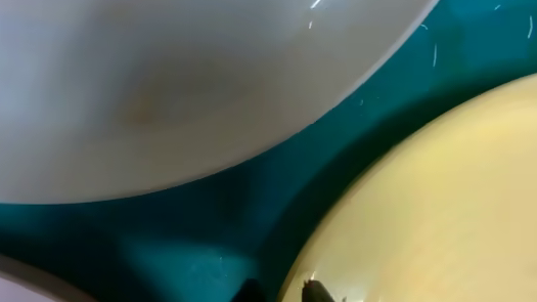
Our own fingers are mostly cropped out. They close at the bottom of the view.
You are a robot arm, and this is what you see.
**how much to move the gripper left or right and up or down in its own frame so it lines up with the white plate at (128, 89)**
3.8 centimetres left, then 5.6 centimetres up

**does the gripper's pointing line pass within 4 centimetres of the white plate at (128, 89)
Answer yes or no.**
No

